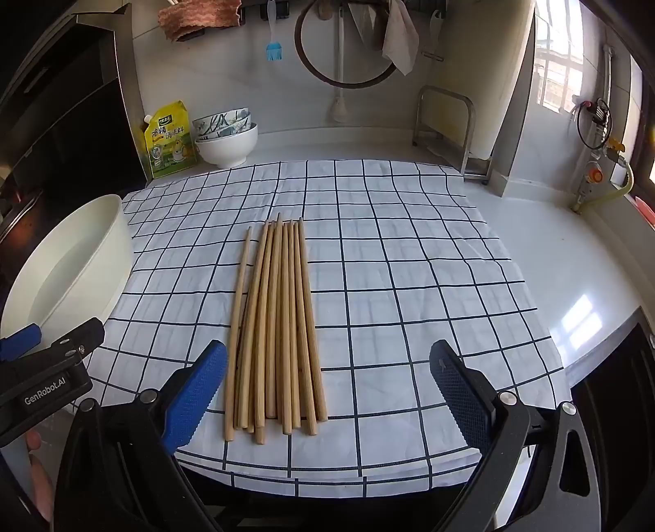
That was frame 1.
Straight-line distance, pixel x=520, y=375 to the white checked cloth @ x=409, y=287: 14.3 centimeters.
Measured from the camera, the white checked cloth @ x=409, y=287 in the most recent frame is 24.0 centimeters away.
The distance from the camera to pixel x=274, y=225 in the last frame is 30.3 centimeters.
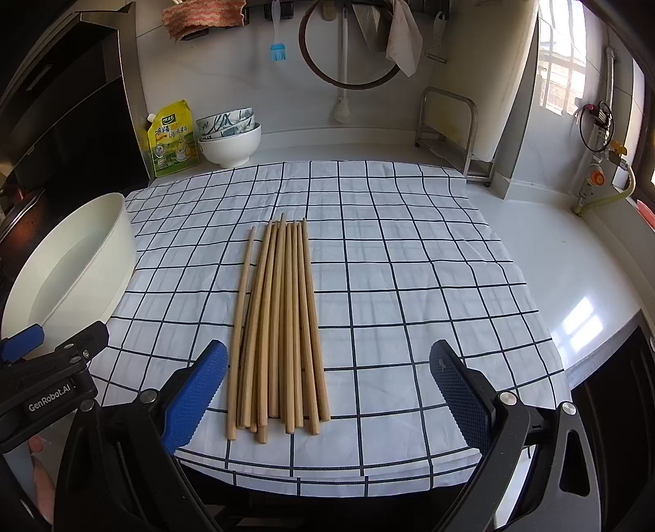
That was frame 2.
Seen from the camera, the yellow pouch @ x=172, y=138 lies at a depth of 44.6 centimeters.
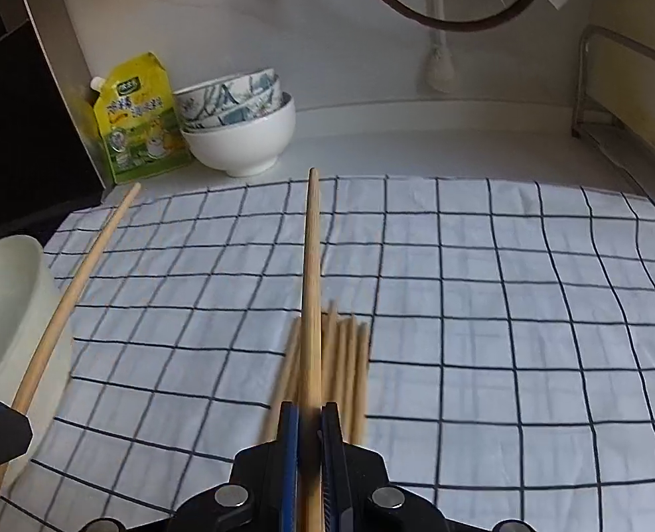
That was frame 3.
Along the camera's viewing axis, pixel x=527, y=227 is 32.5 centimeters out.
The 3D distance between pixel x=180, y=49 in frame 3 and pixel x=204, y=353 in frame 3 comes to 42.1 centimeters.
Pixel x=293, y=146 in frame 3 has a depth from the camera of 52.5 centimeters.
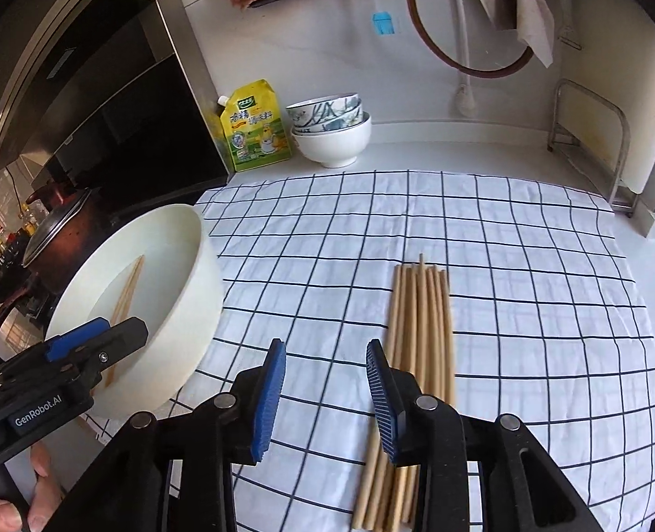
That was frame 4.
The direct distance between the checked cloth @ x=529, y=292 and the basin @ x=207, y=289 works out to 31.1 centimeters.
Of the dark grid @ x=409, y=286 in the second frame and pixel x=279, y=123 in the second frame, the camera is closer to the dark grid @ x=409, y=286 in the second frame.
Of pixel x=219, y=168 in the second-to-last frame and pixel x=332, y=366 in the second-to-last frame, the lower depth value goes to pixel x=332, y=366 in the second-to-last frame.
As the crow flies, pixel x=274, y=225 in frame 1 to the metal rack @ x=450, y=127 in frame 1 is 39.4 centimeters.
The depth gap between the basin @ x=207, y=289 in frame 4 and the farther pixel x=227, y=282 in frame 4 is 8.0 centimeters.
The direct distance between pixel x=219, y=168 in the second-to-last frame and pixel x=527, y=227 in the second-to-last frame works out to 33.7 centimeters.
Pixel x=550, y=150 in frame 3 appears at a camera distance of 44.4 centimeters.
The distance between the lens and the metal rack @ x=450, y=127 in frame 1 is 38.8 centimeters.
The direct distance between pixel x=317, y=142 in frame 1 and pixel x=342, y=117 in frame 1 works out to 8.7 centimeters.
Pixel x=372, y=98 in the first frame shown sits 46.8 centimeters from the camera.
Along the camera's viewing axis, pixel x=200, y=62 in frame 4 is 40.2 centimeters out.
